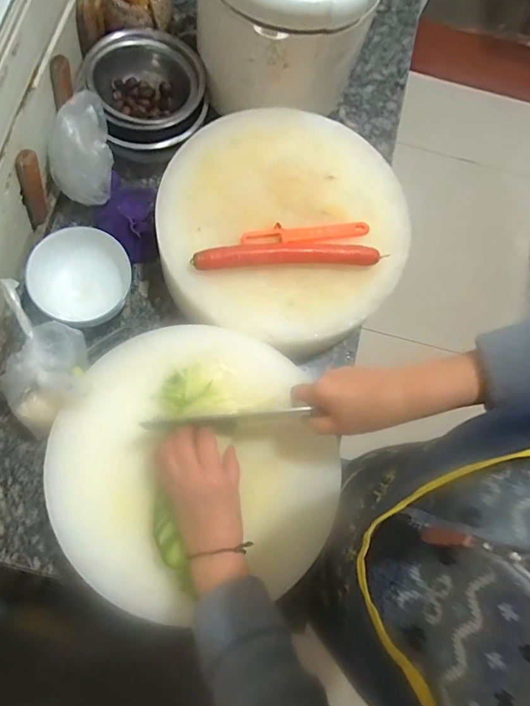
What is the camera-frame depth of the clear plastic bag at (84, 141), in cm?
63.4
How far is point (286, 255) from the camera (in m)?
0.60
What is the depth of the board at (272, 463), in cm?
55.0
